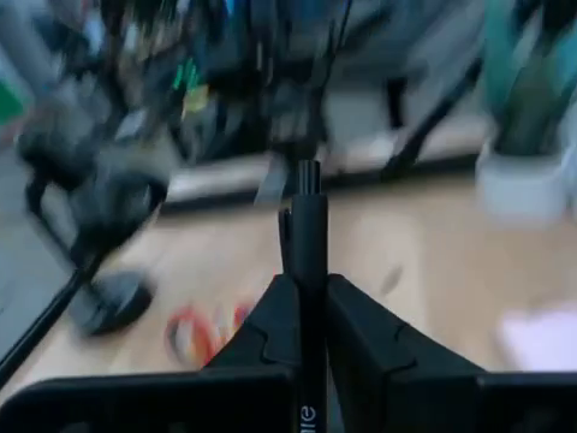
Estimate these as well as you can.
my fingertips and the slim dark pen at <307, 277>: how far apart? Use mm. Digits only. 11
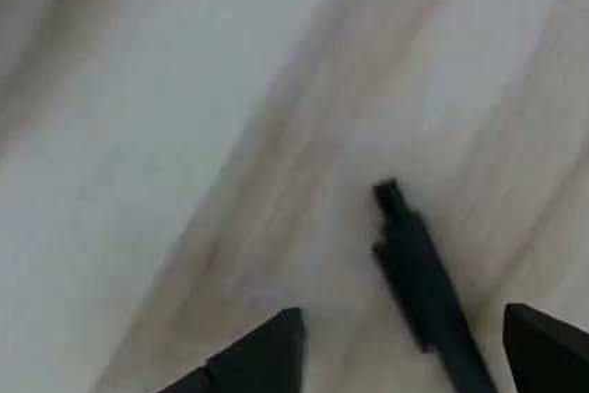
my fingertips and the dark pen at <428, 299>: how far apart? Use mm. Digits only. 8
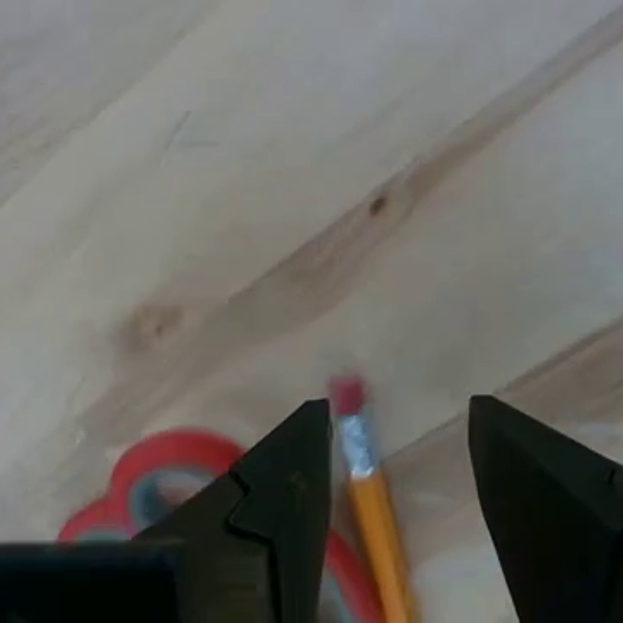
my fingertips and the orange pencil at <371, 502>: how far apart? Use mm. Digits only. 27
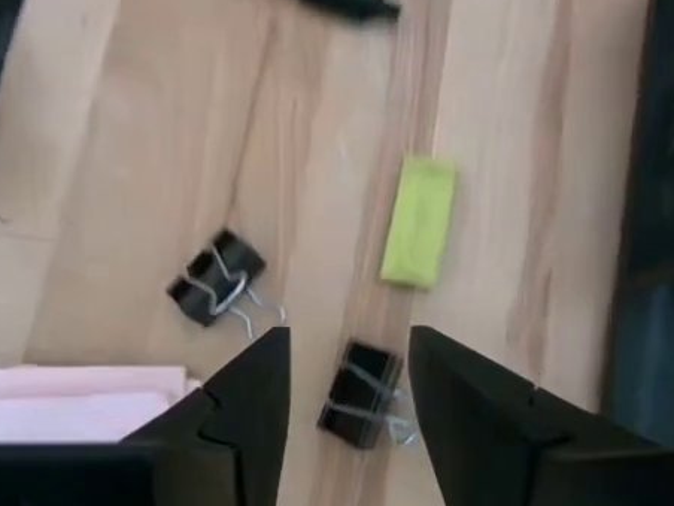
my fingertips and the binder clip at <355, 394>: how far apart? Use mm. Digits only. 57
